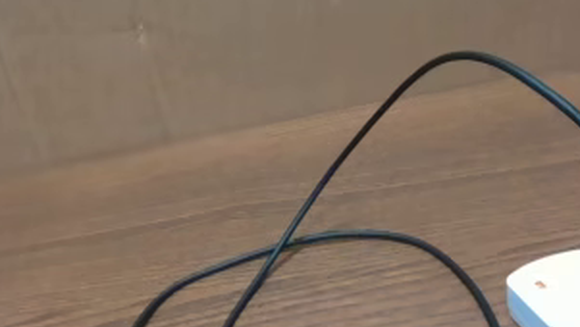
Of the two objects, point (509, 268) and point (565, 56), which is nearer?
point (509, 268)

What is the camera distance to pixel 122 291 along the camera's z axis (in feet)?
1.432

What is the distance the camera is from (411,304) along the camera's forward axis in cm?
36.9

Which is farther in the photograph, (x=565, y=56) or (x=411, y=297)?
(x=565, y=56)

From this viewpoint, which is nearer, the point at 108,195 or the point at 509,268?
the point at 509,268

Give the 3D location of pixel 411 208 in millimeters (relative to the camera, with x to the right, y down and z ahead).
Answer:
(86, 32, 452)

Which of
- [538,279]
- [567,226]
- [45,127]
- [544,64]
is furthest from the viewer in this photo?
[45,127]

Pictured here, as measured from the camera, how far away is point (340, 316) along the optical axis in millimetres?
372

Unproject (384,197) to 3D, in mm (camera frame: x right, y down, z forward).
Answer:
(70, 25, 475)

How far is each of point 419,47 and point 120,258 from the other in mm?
338

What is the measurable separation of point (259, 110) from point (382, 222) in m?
0.234

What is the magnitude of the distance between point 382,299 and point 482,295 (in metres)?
0.057

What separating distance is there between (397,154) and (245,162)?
138 millimetres

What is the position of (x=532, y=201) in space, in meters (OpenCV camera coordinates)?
(0.164, 0.025, 0.433)

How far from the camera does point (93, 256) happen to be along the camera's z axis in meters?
0.485

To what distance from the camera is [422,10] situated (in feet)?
1.925

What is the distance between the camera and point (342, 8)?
0.588 m

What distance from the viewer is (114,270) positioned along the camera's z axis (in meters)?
0.463

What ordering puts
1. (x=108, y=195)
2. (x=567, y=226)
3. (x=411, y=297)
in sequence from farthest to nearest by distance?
(x=108, y=195), (x=567, y=226), (x=411, y=297)

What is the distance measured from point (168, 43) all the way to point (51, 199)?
0.620ft

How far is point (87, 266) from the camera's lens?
0.473 m

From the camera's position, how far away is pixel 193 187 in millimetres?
551

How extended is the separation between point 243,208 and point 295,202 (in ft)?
0.139
